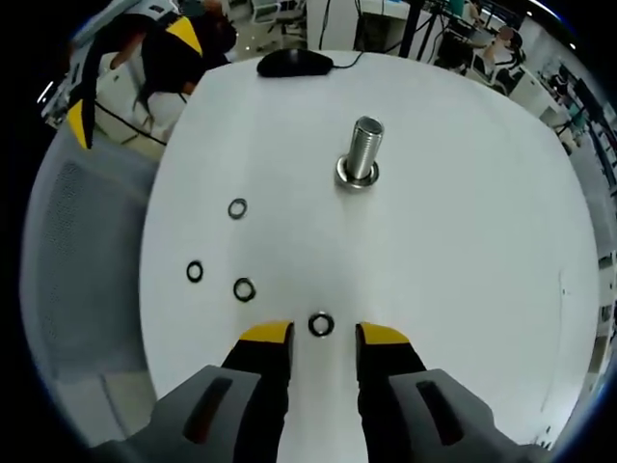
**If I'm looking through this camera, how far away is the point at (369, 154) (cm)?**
12.6 centimeters

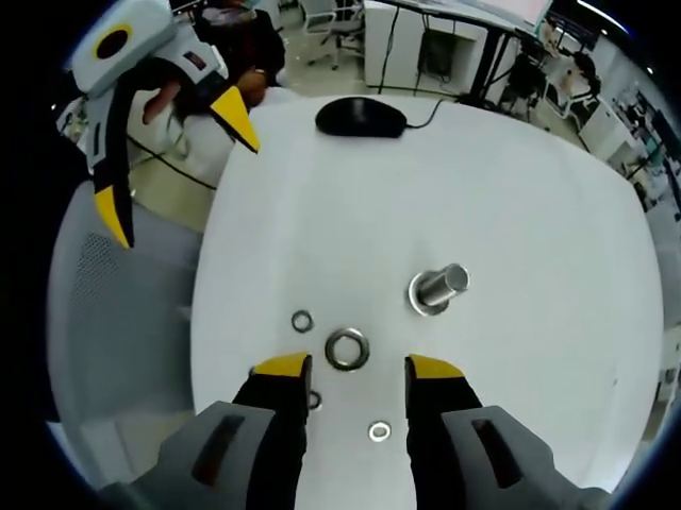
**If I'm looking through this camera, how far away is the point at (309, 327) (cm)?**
17.4 centimeters

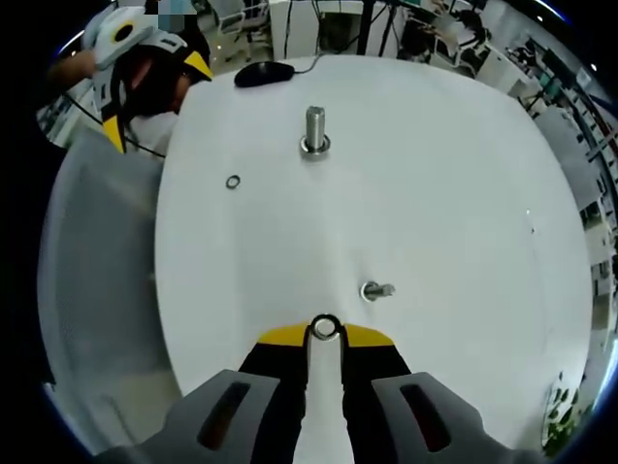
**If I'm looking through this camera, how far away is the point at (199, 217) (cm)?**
21.6 centimeters

